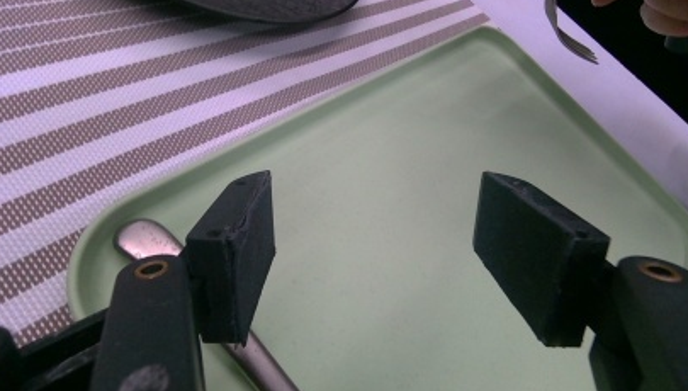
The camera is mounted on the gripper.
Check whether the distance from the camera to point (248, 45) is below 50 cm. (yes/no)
Yes.
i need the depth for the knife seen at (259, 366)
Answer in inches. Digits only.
5.3
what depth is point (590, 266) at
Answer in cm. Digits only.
7.1
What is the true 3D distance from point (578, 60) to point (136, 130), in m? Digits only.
0.454
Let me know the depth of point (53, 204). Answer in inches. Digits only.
5.5
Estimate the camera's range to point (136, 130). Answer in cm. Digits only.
16.7
